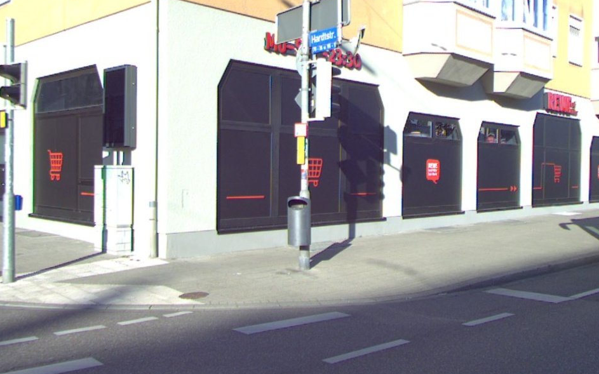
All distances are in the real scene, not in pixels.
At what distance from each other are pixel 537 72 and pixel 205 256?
11527mm

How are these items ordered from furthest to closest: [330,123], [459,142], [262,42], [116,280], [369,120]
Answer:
[459,142] → [369,120] → [330,123] → [262,42] → [116,280]

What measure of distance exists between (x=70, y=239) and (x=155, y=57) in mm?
3943

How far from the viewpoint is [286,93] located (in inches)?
474

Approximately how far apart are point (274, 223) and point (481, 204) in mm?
8236

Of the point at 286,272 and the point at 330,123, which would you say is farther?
the point at 330,123

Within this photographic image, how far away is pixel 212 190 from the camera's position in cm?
1073

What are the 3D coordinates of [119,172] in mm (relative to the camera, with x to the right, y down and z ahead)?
(-3021, -237, 10450)

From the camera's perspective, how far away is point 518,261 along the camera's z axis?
10579 millimetres

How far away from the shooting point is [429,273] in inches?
370

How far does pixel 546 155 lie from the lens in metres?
21.0

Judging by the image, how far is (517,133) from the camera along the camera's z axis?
19.8 m

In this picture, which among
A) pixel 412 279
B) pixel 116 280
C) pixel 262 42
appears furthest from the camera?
pixel 262 42

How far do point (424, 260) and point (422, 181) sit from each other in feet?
18.0

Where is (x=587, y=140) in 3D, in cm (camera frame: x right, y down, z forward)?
(1048, -164, 2338)

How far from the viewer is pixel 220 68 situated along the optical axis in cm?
1077

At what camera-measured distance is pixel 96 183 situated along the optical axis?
10.9 m

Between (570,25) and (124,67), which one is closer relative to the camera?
(124,67)

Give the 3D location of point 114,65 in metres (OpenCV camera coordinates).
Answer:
(-3.19, -2.01, 10.70)

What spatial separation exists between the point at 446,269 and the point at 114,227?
543 cm

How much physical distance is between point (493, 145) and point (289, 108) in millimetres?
8583

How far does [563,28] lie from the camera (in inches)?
846

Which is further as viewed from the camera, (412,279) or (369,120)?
(369,120)
